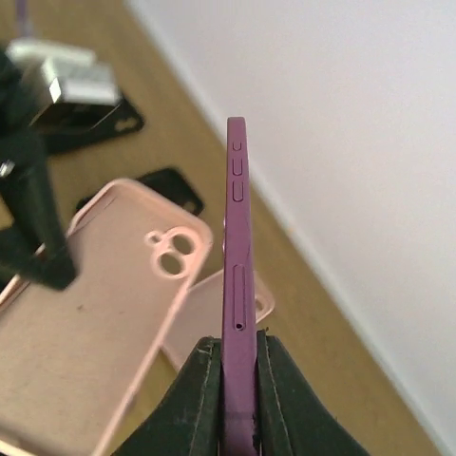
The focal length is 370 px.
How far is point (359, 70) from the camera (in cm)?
43.9
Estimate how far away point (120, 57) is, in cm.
57.2
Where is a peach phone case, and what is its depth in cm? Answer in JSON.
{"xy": [42, 380], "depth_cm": 16.2}
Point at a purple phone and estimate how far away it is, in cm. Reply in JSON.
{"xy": [238, 346], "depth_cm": 8.0}
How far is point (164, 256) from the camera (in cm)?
23.4
